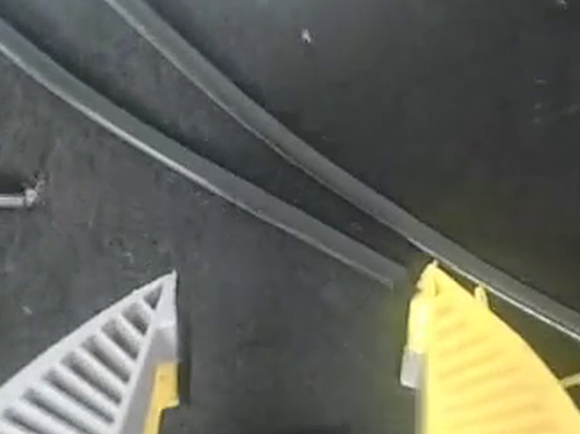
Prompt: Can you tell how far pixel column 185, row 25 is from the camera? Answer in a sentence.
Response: Pixel column 185, row 25 sits about 13.3 cm away.

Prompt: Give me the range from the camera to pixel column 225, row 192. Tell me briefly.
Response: Somewhere near 14.2 cm.

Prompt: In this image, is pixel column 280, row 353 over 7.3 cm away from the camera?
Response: yep

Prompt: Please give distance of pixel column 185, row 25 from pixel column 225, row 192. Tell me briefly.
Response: 3.0 cm or so.

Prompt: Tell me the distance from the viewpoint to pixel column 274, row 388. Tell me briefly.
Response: Estimated at 15.6 cm.

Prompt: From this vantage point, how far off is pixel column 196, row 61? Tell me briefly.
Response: 13.4 cm from the camera.

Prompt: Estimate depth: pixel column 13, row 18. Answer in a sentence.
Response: Its depth is about 13.0 cm.

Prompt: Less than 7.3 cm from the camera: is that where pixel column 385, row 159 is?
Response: nope

